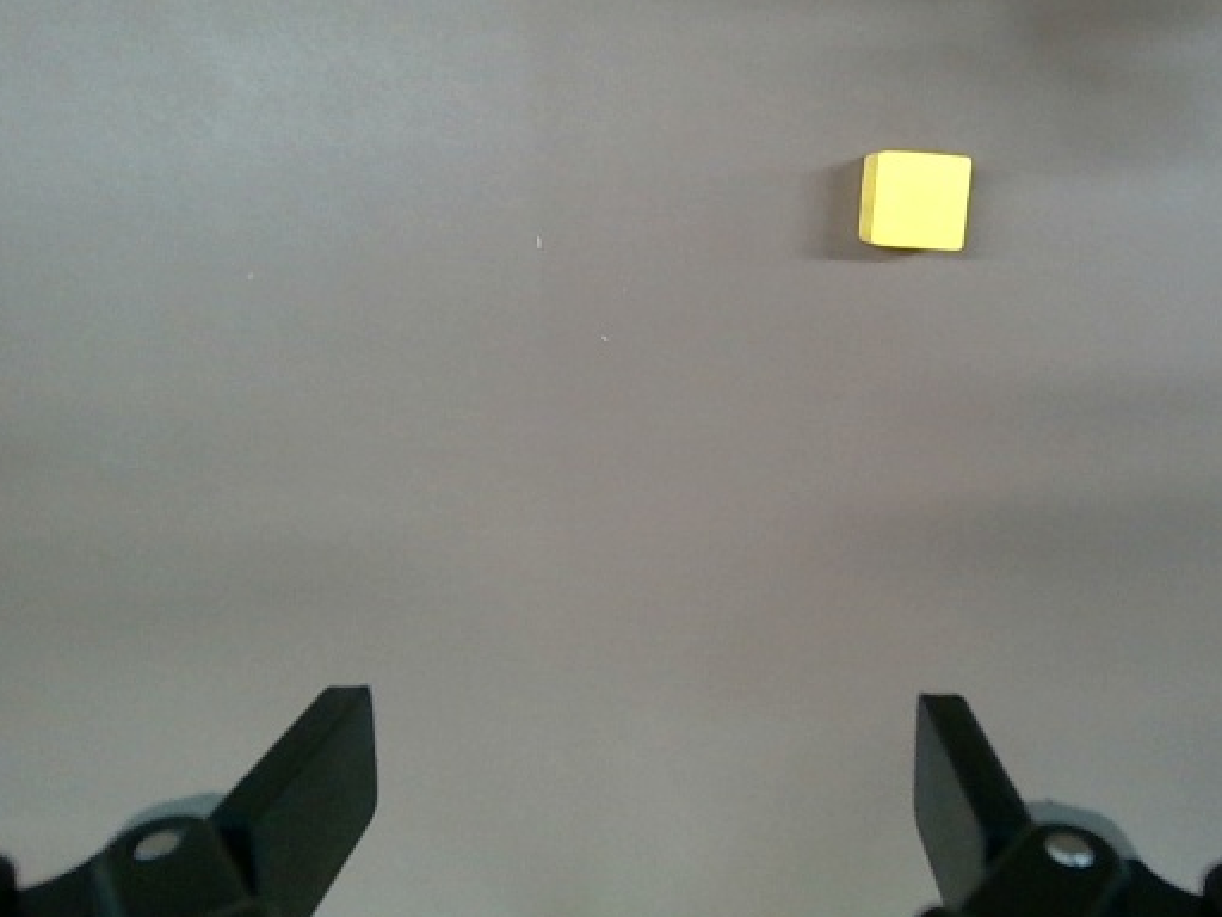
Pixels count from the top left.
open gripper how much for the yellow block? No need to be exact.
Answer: Approximately 0.06 m.
